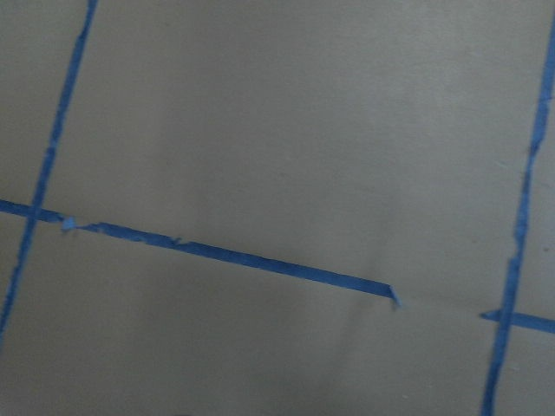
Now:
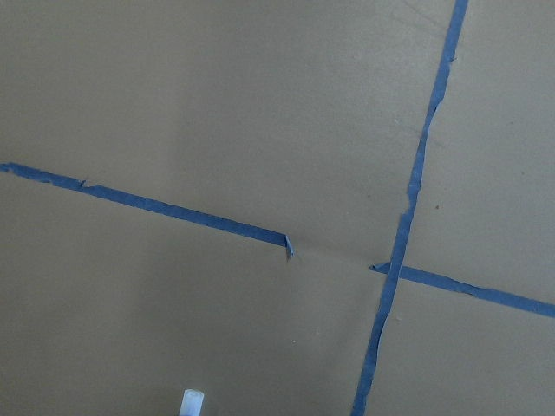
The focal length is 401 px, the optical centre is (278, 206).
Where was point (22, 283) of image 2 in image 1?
[119, 346]
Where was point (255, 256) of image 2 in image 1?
[359, 309]
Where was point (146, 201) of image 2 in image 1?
[243, 256]
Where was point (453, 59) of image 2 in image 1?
[551, 97]
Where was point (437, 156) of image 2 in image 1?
[541, 197]
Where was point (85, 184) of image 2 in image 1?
[179, 241]
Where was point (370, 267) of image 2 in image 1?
[480, 315]
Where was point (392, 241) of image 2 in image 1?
[501, 287]
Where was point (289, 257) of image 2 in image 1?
[395, 308]
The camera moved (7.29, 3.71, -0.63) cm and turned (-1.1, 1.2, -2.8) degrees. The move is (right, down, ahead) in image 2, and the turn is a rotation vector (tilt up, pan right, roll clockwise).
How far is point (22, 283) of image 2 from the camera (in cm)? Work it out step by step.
Match in image 1: (119, 346)
Lens distortion: small
Corrected for the turn = (119, 346) rotated by (1.1, -1.2, 2.8) degrees = (104, 330)
Shift in x = 104 − 22 = 82 px
Pixels from centre = 104 − 278 = -174 px
Depth = (focal length × move right − pixels from centre × move ahead) ÷ shift = (401 × 7.29 − (-174) × (-0.63)) ÷ 82 = (2923.29 − 109.62) ÷ 82 = 2813.67 ÷ 82 = 34.3 cm
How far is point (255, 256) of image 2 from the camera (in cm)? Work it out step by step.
Match in image 1: (359, 309)
Lens distortion: small
Corrected for the turn = (359, 309) rotated by (1.1, -1.2, 2.8) degrees = (345, 304)
Shift in x = 345 − 255 = 90 px
Pixels from centre = 345 − 278 = 67 px
Depth = (focal length × move right − pixels from centre × move ahead) ÷ shift = (401 × 7.29 − 67 × (-0.63)) ÷ 90 = (2923.29 − (-42.21)) ÷ 90 = 2965.5 ÷ 90 = 33.0 cm
